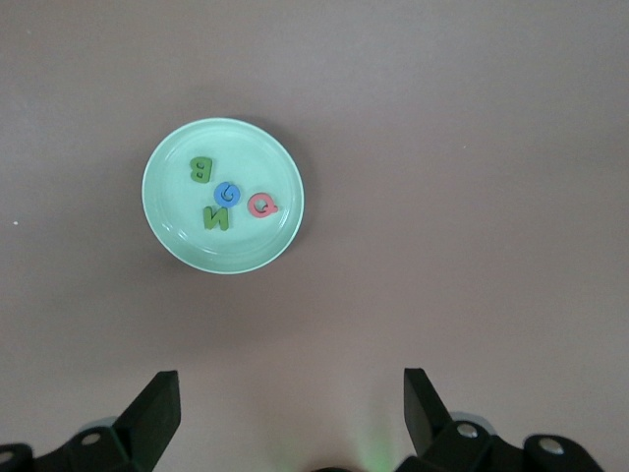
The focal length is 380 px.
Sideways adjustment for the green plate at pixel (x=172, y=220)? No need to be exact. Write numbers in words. Left seven inches.
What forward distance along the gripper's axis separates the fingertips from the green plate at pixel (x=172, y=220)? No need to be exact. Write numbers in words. Thirteen inches.
